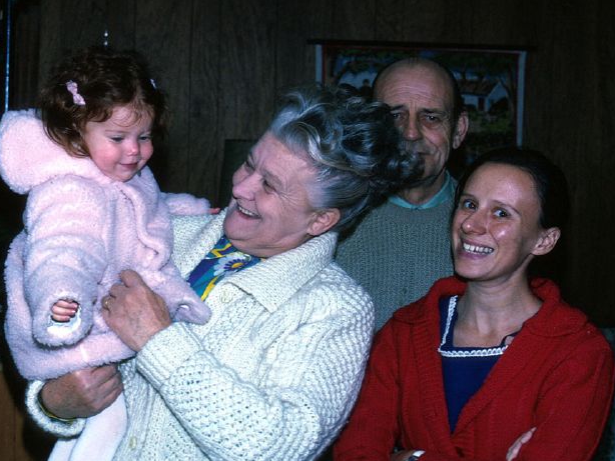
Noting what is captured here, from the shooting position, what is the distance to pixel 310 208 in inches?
64.8

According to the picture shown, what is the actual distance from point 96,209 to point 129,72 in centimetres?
33

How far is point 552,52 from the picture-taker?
12.7 feet

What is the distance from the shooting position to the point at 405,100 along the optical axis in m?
2.07

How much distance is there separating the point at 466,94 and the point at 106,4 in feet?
6.14

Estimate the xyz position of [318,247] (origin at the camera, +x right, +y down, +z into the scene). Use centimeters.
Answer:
(2, 4, 163)

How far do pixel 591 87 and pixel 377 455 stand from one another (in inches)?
118

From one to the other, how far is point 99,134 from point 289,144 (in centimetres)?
41

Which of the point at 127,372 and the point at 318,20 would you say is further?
the point at 318,20

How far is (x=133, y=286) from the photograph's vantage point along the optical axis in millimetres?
1492

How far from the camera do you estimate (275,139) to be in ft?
5.33

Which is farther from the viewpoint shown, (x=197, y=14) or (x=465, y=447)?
(x=197, y=14)

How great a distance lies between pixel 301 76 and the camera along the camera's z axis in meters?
3.65

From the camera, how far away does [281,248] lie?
1.68m

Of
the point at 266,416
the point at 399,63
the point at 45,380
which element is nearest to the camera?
the point at 266,416

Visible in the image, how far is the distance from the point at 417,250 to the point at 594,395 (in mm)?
701

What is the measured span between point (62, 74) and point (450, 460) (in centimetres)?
118

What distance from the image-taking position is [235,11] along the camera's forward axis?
11.7 ft

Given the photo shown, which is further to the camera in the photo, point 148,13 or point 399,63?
point 148,13

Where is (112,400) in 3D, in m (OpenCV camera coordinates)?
(-0.42, 0.37, 1.58)

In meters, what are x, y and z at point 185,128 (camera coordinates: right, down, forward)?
(-0.61, -0.51, 3.61)

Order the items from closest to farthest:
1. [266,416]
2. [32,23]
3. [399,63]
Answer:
[266,416] → [399,63] → [32,23]

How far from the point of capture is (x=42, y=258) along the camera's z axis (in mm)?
1390
